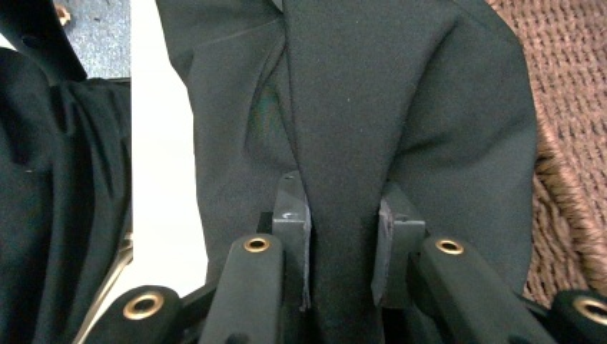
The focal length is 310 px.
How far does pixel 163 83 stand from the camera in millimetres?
277

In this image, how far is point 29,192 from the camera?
0.825 feet

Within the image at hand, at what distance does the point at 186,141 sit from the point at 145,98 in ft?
0.18

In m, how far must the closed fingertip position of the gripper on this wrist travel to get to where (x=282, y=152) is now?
0.03

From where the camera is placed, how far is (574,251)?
0.14 meters

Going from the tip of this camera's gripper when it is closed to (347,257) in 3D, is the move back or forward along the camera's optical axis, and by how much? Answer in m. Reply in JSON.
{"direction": "back", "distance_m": 0.034}

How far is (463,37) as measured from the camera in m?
0.10

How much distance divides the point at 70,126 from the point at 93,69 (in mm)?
853

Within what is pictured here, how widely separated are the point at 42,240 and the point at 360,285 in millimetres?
284

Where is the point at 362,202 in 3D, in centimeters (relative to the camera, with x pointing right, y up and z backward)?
(1.5, -0.8, -8.0)

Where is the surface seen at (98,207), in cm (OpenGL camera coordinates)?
(-19.2, -3.3, -29.0)

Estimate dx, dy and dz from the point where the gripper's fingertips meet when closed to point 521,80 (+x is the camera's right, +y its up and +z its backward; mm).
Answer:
(71, 40, -1)

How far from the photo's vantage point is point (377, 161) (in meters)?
0.08

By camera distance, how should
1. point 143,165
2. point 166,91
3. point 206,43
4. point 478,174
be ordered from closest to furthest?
point 478,174 < point 206,43 < point 143,165 < point 166,91

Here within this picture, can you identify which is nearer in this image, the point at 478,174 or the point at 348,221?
the point at 348,221

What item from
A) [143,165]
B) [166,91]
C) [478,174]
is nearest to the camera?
[478,174]

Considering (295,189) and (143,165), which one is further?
(143,165)

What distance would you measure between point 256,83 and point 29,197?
24.0 centimetres

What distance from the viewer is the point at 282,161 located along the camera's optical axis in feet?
0.41

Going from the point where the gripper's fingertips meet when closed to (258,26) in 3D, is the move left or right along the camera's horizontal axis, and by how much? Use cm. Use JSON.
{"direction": "left", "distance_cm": 2.9}

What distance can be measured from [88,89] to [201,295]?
38.6 cm

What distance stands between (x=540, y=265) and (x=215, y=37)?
20.2 centimetres

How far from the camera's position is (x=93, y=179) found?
297mm

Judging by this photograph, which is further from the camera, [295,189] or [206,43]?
[206,43]

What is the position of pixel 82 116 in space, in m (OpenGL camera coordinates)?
(-0.228, 0.057, -0.319)

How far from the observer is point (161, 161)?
0.26m

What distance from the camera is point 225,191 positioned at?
0.412ft
